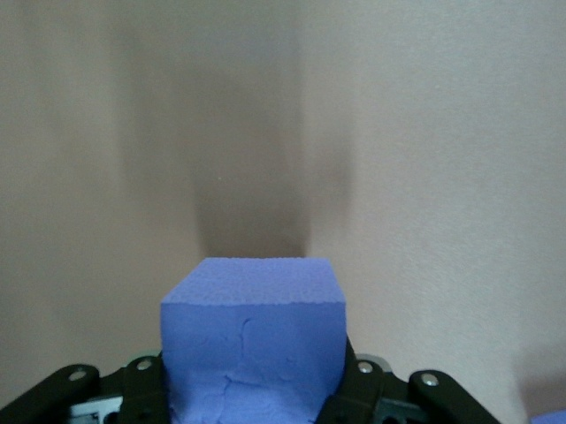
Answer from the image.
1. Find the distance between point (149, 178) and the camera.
That's 23.5 centimetres.
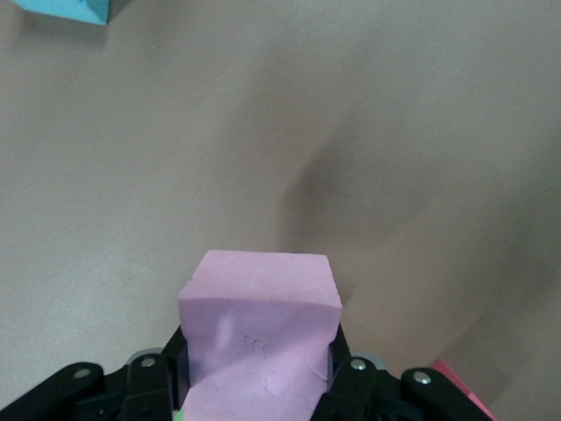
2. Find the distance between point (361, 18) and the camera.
That's 25.4 centimetres.
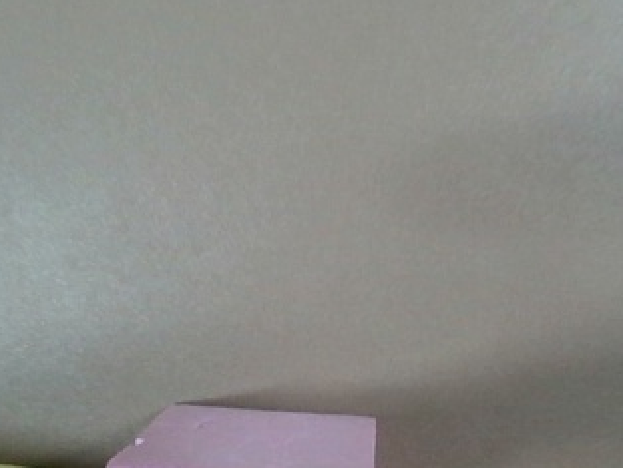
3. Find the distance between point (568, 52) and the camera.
That's 22.6 centimetres.
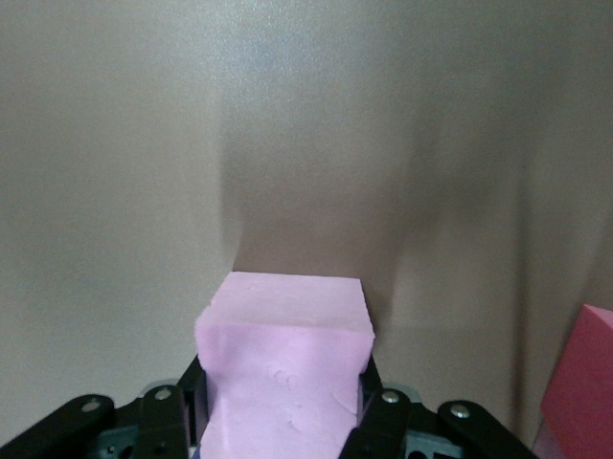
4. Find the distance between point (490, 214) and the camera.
That's 16.8 centimetres.
